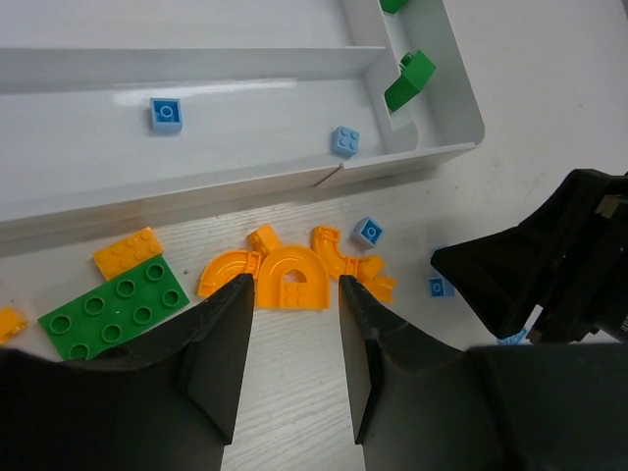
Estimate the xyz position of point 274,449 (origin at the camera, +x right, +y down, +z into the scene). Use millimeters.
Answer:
(-25, 122, 223)

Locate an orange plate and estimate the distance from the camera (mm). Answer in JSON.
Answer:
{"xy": [128, 251], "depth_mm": 200}

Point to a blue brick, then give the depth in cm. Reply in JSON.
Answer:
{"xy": [441, 287], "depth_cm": 28.8}

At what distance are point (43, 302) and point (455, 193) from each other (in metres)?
0.295

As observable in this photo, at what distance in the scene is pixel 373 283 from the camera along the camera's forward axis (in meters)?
0.263

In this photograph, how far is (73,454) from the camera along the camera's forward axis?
4.3 centimetres

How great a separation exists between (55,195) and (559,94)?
48.2 centimetres

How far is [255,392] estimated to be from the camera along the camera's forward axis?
8.83 inches

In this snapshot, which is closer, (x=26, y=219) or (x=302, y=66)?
(x=26, y=219)

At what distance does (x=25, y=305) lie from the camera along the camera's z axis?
0.605 ft

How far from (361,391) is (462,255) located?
0.188m

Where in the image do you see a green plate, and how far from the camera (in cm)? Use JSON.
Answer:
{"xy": [115, 306], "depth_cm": 19.2}

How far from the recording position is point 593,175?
0.177 metres

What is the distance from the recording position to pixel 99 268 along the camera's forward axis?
0.200 metres

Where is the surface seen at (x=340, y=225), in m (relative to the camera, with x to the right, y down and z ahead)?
(0.017, -0.011, 0.268)

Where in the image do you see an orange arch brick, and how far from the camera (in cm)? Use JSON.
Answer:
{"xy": [291, 267], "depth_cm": 23.8}

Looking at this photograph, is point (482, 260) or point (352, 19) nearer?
point (482, 260)

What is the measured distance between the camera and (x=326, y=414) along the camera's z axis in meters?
0.240

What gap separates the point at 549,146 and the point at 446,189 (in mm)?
163

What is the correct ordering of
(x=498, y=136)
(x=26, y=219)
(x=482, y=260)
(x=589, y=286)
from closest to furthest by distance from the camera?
1. (x=26, y=219)
2. (x=589, y=286)
3. (x=482, y=260)
4. (x=498, y=136)

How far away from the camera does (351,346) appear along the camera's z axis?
107 mm
